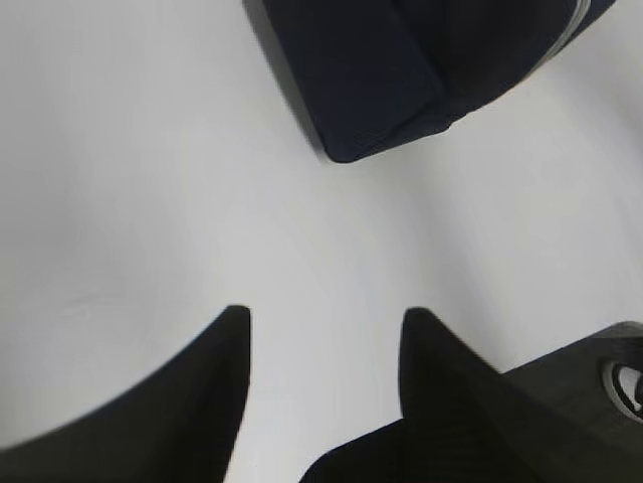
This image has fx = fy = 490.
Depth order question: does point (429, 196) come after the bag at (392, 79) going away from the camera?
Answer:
Yes
